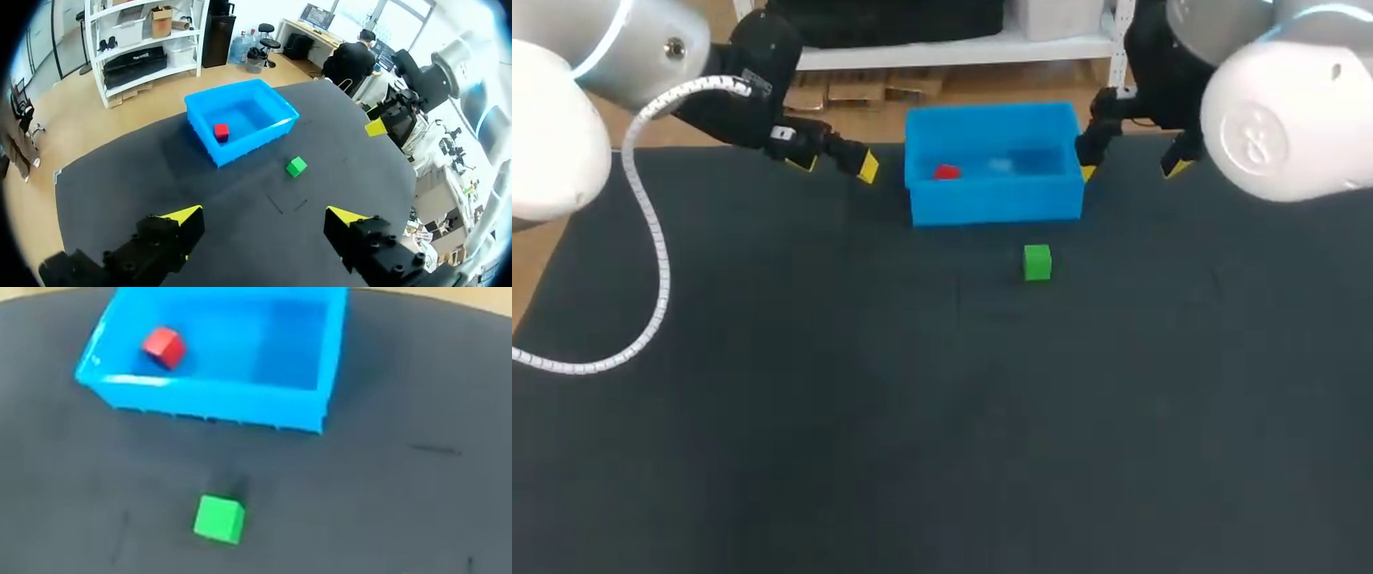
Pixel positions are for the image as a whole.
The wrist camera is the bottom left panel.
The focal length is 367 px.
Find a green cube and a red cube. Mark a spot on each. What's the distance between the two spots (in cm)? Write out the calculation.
Green cube: pixel (216, 519), depth ≈ 27.2 cm
Red cube: pixel (161, 346), depth ≈ 33.1 cm
Difference in the image plane ≈ 17.1 cm
Depth difference = 33.1 − 27.2 = 5.9 cm
Distance = √(difference in the image plane² + depth difference²) = √(17.1² + 5.9²) = 18.1 cm
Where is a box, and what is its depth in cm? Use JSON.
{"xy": [274, 404], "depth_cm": 27.1}
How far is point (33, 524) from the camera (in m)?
0.319
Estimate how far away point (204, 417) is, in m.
0.331
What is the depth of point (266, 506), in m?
0.300
